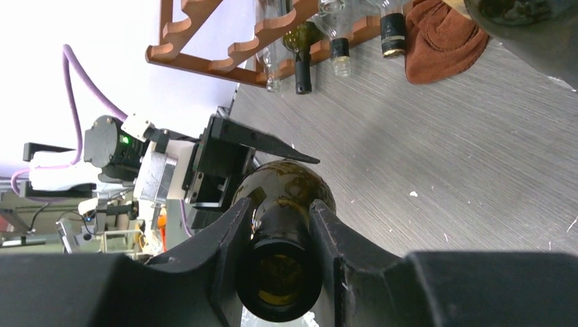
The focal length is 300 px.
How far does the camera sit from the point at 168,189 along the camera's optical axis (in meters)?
0.293

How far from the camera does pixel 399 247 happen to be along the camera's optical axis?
0.401 metres

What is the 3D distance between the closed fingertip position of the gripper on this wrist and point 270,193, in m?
0.023

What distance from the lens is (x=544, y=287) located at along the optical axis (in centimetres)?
3.1

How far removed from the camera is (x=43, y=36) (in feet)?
2.095

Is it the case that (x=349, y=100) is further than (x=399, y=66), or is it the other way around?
(x=349, y=100)

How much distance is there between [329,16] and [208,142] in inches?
11.67

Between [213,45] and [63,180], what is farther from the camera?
[213,45]

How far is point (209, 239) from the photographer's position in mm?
90

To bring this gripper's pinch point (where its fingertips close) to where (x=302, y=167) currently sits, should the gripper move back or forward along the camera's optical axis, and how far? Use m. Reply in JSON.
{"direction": "forward", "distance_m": 0.046}

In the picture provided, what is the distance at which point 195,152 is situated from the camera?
305mm

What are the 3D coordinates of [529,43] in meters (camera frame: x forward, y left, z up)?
(0.162, -0.135, 0.068)

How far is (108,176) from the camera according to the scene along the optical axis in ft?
1.057

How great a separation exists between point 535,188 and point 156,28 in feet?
2.649

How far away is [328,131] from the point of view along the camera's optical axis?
1.724ft

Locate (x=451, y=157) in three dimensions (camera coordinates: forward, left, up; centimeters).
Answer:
(34.9, -19.8, 1.1)

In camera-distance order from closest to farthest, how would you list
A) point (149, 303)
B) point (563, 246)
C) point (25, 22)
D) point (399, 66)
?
1. point (149, 303)
2. point (563, 246)
3. point (399, 66)
4. point (25, 22)

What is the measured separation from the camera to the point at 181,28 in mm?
435

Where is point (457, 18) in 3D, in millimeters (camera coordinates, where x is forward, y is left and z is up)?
(310, -183, 158)

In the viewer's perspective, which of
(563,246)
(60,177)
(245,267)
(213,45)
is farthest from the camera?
(213,45)

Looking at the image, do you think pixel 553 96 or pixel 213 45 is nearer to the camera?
pixel 553 96

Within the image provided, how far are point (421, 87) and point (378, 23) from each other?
0.360 feet

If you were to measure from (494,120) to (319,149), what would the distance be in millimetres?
281

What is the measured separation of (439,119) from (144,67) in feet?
2.378

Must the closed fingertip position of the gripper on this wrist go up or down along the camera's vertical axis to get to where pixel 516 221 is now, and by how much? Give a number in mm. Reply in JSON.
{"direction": "down", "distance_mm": 36}

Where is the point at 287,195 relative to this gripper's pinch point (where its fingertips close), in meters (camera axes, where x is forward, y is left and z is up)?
(0.018, -0.004, 0.002)

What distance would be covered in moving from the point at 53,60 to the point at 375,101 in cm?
72.5
